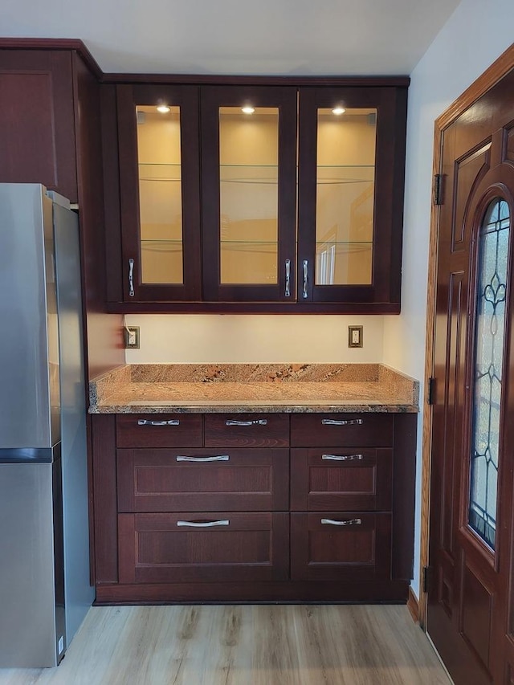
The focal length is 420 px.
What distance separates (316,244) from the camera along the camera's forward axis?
214 centimetres

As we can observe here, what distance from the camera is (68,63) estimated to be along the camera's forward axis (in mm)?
1772

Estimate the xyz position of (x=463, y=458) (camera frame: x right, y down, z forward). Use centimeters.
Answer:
(75, 42, 151)

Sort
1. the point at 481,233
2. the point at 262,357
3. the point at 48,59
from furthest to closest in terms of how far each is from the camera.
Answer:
the point at 262,357
the point at 48,59
the point at 481,233

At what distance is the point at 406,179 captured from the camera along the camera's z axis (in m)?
2.07

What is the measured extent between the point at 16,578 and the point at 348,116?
2.53 m

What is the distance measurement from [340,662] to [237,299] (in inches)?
64.8

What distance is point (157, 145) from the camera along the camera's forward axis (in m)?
2.08

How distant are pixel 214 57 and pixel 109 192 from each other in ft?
2.60

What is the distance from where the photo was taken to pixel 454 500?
5.19 ft

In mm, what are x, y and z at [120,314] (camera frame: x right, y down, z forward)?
(-747, -154, 2281)

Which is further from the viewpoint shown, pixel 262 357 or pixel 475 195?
pixel 262 357

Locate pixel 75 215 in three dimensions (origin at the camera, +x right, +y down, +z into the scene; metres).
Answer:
(-0.80, -0.56, 1.83)

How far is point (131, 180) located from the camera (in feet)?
6.84

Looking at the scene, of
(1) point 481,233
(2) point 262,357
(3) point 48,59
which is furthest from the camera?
(2) point 262,357

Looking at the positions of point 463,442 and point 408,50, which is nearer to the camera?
point 463,442

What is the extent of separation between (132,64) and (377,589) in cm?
274

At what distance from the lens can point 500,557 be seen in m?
1.26

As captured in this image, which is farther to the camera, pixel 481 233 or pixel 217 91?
pixel 217 91

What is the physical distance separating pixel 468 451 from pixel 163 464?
50.9 inches

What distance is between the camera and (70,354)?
176 cm

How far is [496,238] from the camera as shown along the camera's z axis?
4.35 feet

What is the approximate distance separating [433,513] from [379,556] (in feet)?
1.29
